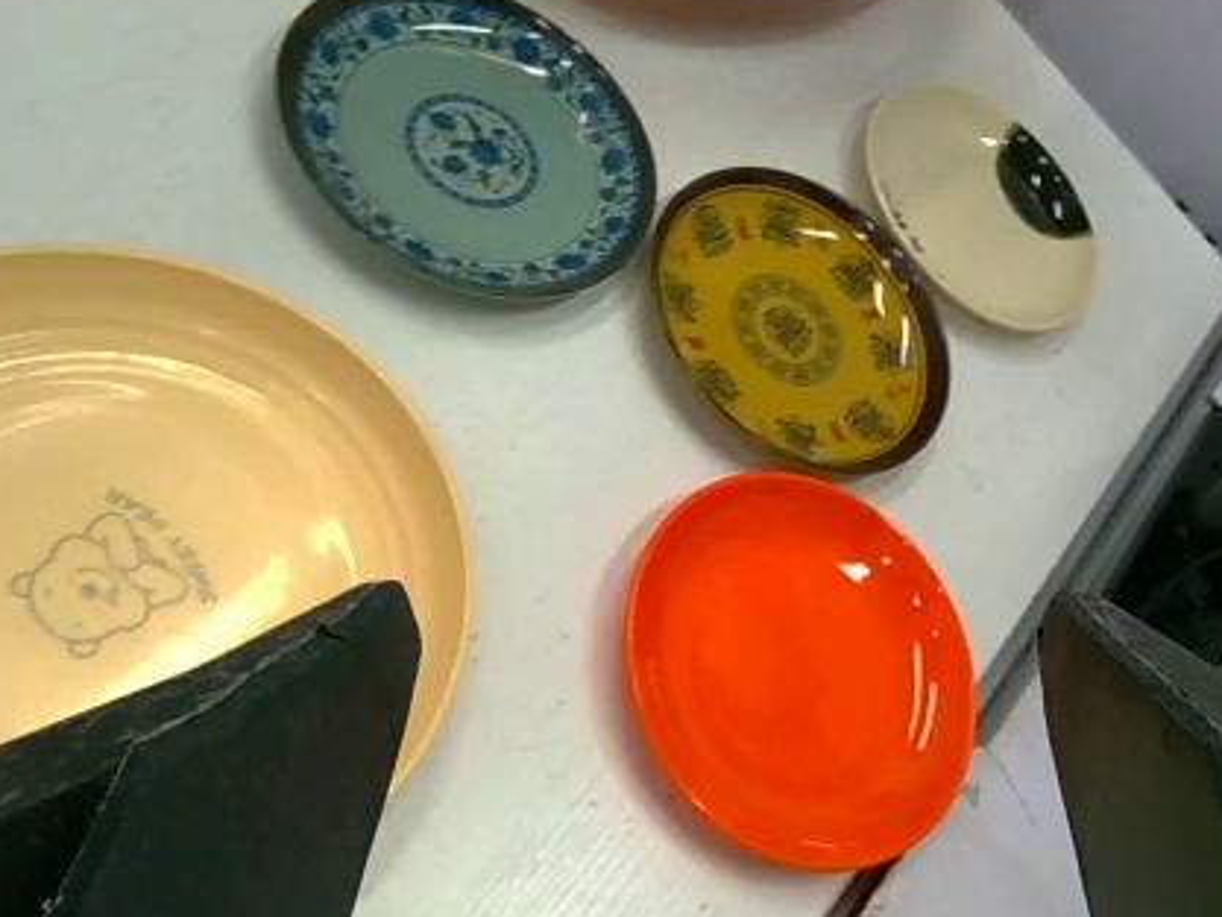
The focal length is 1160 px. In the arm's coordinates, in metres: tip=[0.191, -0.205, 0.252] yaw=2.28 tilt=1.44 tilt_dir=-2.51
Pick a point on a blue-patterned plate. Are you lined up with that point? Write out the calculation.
Blue-patterned plate: at (449, 121)
Where the gripper would land, going straight down: (323, 902)
Offset right in the image ≈ -0.013 m, ignoring height (the point only appears right of the landing spot because of the viewpoint)
Offset up in the image ≈ 0.293 m
Image right, in the arm's axes = (cos(yaw), sin(yaw)) = (cos(2.28), sin(2.28)) = (-0.651, 0.759)
Image up, in the arm's axes = (-sin(yaw), cos(yaw)) = (-0.759, -0.651)
Move = offset right × image right + offset up × image up = -0.013 × (-0.651, 0.759) + 0.293 × (-0.759, -0.651) = (-0.214, -0.201) m
New position = tip + move = (0.191, -0.205) + (-0.214, -0.201) = (-0.023, -0.406) m
Distance to move = √((-0.214)² + (-0.201)²) = 0.294 m
Lined up (within 0.02 m)? 0.294 ≥ 0.02, so no
